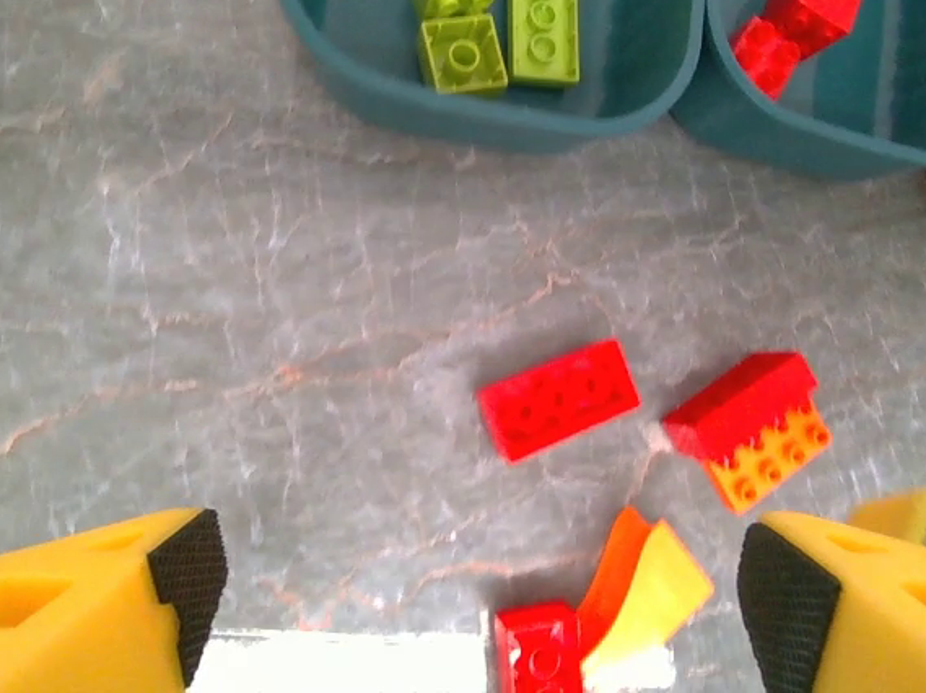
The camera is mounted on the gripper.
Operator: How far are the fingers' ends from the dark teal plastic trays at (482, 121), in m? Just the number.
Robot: 0.171
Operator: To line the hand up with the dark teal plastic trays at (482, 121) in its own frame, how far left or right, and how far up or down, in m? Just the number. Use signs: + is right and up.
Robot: (-0.001, 0.031)
